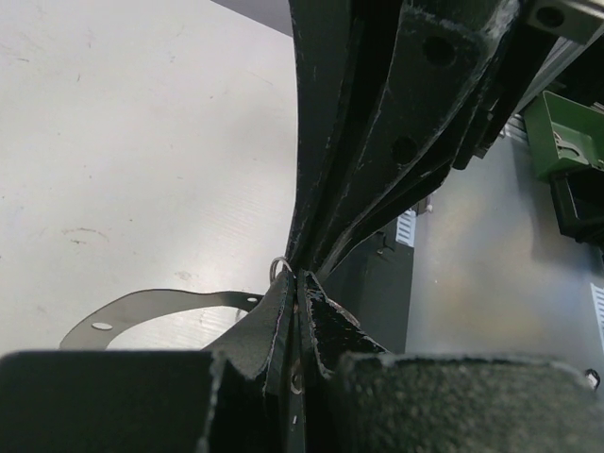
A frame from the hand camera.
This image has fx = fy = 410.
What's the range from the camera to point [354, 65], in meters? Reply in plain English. From the viewpoint of this photo, point [354, 65] is 0.110 meters away.
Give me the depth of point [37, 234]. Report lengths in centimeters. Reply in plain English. Point [37, 234] appears at a camera distance of 42.2 centimeters.
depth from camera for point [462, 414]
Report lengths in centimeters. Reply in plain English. Measured from the camera, point [462, 414] is 3.0 centimeters away.
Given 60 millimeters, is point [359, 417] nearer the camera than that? Yes
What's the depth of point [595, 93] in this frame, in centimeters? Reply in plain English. From where the picture was taken, point [595, 93] is about 174.3 centimeters away.
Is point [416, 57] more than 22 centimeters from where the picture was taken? No
